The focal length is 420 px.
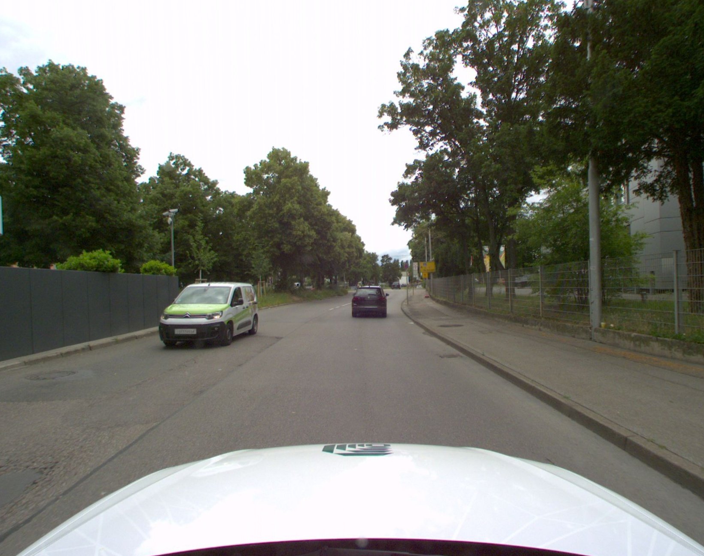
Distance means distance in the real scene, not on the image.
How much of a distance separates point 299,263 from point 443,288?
79.8ft

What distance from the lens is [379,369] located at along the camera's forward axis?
7726 mm

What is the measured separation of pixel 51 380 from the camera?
6976 mm

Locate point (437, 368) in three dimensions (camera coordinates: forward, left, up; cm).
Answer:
(776, -159, -168)

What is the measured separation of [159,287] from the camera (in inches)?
603

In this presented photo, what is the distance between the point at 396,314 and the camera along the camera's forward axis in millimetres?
22698

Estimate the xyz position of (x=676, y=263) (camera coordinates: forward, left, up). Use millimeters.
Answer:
(6942, -5397, 231)

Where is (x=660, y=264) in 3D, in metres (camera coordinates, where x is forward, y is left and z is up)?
(7.30, -5.40, 0.22)

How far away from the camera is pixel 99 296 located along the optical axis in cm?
1174

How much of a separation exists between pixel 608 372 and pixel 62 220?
26.7 metres

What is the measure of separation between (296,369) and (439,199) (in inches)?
601

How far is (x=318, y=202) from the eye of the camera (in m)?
42.4

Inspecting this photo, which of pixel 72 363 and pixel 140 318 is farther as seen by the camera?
pixel 140 318

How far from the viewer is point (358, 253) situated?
218 feet

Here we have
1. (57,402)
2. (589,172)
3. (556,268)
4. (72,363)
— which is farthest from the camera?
(556,268)

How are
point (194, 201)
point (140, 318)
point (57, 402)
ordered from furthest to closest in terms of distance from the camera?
point (194, 201) → point (140, 318) → point (57, 402)

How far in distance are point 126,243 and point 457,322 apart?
21.9 m

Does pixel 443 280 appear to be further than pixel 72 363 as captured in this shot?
Yes

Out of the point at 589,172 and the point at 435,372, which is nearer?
the point at 435,372

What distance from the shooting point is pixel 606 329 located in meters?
8.56

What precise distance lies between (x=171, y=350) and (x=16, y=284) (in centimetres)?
345

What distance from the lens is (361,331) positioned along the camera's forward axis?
14.6 metres

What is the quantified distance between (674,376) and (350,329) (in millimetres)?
10504
